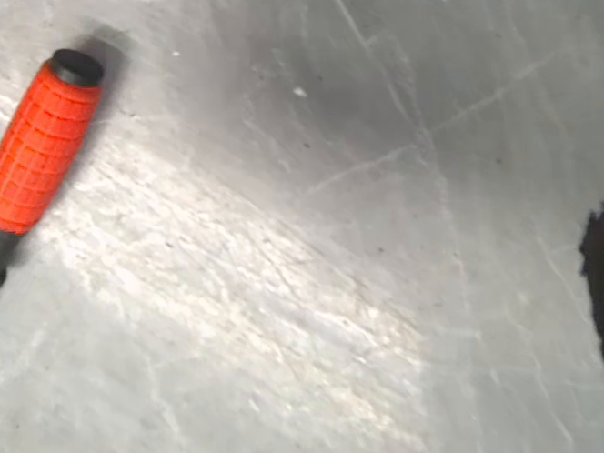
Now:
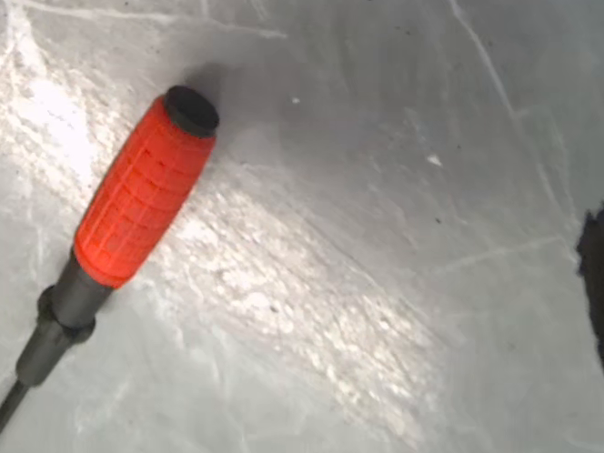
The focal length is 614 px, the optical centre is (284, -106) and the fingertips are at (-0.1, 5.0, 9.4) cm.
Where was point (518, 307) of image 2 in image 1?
[382, 213]
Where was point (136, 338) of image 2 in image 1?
[48, 288]
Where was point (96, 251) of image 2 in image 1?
out of view
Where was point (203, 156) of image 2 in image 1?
[91, 106]
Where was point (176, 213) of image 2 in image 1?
[70, 162]
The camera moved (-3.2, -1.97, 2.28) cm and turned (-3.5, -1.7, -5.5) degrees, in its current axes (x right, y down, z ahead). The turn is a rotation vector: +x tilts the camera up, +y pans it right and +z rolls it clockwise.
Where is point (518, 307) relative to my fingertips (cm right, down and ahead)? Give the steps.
Match in image 1: (382, 213)
Lens distortion: small
With the camera's turn undone = (382, 213) rotated by (3.5, 1.7, 5.5) degrees = (369, 177)
Disparity in x = 369 - 518 = -149 px
Pixels from centre = 369 - 284 = 85 px
Depth = (focal length · move right - pixels from centre · move ahead) / disparity = (614 · (-3.2) - 85 · 2.28) / (-149) = (-1964.8 - 193.8) / (-149) = -2158.6 / (-149) = 14.5 cm
Right of the camera ≈ 5.5 cm
Down from the camera ≈ 9.2 cm
Offset = (right, down, depth) - fingertips = (5.5, 9.2, 14.5) - (-0.1, 5.0, 9.4) = (5.6, 4.2, 5.1) cm
Between the fingers? no
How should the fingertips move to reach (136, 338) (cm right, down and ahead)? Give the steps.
Match in image 1: (48, 288)
Lens distortion: small
With the camera's turn undone = (48, 288) rotated by (3.5, 1.7, 5.5) degrees = (43, 211)
Disparity in y = 211 - 338 = -127 px
Pixels from centre = 211 - (-106) = 317 px
Depth = (focal length · move down - pixels from centre · move ahead) / disparity = (614 · (-1.97) - 317 · 2.28) / (-127) = (-1209.58 - 722.76) / (-127) = -1932.34 / (-127) = 15.2 cm
Right of the camera ≈ -3.6 cm
Down from the camera ≈ 10.3 cm
Offset = (right, down, depth) - fingertips = (-3.6, 10.3, 15.2) - (-0.1, 5.0, 9.4) = (-3.5, 5.3, 5.8) cm
Between the fingers? no
